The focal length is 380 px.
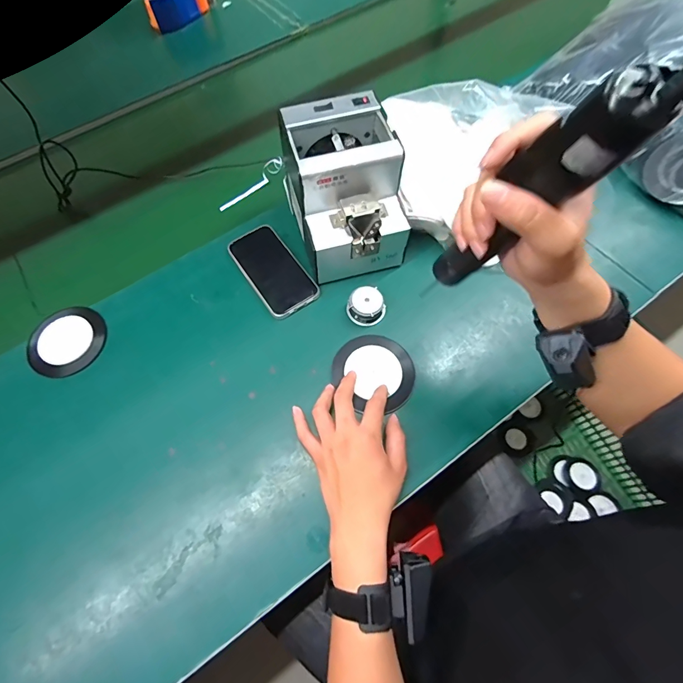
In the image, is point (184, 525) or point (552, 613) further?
point (184, 525)

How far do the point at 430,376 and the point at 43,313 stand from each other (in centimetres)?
55.2

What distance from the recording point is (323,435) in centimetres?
41.2

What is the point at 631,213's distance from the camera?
22.86 inches

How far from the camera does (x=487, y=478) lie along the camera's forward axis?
23.66 inches

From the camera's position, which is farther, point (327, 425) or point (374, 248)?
point (374, 248)

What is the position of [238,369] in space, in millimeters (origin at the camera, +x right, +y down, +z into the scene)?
(-133, 36, 475)

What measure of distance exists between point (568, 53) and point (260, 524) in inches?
33.64

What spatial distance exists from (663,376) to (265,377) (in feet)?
1.329

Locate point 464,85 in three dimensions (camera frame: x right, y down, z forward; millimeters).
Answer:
(171, -358, 531)

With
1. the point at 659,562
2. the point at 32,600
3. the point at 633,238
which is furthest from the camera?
the point at 633,238

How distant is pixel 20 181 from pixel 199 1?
57.0 centimetres

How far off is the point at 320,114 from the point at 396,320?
0.273 m

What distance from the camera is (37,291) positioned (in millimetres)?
532

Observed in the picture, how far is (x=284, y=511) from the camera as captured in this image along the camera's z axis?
41.0 centimetres

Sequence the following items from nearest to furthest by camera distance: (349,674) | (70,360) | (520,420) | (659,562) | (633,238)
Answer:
(659,562), (349,674), (70,360), (633,238), (520,420)

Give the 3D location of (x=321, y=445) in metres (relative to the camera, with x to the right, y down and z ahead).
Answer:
(-0.023, 0.113, 0.413)

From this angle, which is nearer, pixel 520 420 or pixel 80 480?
pixel 80 480

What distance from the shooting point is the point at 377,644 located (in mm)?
341

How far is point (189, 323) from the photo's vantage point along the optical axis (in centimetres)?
50.1

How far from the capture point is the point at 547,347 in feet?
1.060

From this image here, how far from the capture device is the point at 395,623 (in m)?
0.364

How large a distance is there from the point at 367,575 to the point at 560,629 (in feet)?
0.486
